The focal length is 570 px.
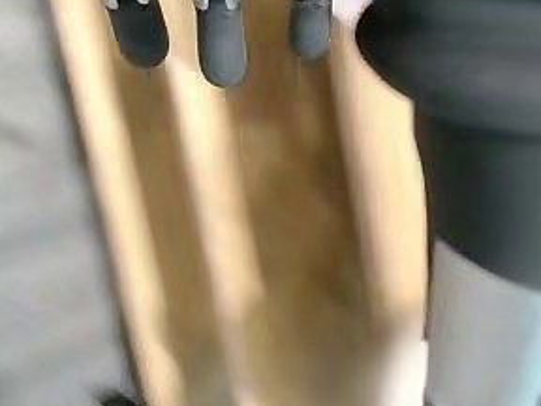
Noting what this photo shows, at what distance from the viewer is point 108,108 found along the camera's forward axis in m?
0.530

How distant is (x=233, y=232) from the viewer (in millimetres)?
398

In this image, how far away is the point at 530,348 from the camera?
0.068m

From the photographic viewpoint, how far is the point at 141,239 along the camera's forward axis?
0.558 m

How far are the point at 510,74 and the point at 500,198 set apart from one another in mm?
13

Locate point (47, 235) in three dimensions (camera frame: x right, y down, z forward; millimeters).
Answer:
(-232, 33, 587)

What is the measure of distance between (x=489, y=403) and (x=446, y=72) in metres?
0.046

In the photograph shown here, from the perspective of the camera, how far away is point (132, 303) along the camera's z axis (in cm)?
58.8

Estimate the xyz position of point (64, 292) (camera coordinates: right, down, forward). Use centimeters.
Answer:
(-21.8, 9.2, 60.3)

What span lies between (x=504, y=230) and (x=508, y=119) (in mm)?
12

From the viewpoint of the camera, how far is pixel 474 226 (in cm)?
6.3

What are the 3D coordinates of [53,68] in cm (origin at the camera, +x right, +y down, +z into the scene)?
(-22.9, -14.3, 57.8)

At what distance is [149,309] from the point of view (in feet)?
1.887

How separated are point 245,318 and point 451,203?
1.161 ft

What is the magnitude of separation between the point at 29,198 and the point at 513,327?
57.7cm

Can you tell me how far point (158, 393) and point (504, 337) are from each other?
57.5 centimetres

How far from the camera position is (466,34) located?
2.14 inches

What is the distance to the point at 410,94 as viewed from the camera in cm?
6.1
